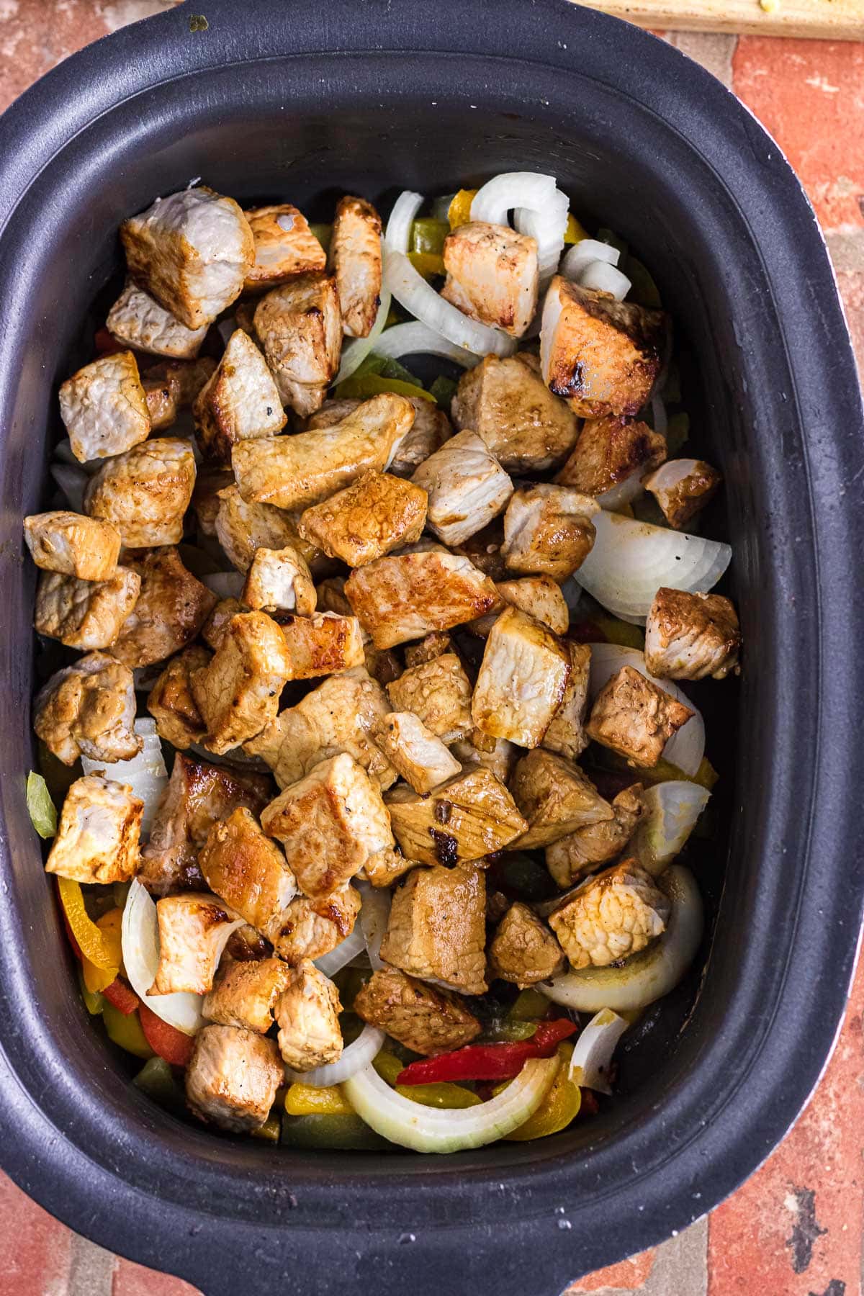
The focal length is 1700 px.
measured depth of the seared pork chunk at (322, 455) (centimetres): 52
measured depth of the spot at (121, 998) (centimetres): 51
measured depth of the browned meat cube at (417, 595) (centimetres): 51
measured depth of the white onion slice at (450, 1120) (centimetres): 51
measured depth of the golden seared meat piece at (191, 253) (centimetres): 51
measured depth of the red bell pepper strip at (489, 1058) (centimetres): 52
